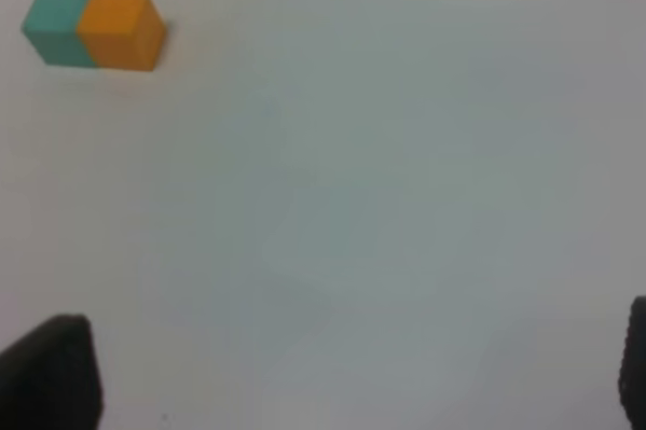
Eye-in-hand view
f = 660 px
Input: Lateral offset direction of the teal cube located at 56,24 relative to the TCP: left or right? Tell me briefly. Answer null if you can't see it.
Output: Compared with the jaws, the teal cube located at 56,24 is off to the left.
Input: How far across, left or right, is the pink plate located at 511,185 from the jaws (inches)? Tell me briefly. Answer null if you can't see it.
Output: null
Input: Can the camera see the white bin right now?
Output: Nope.
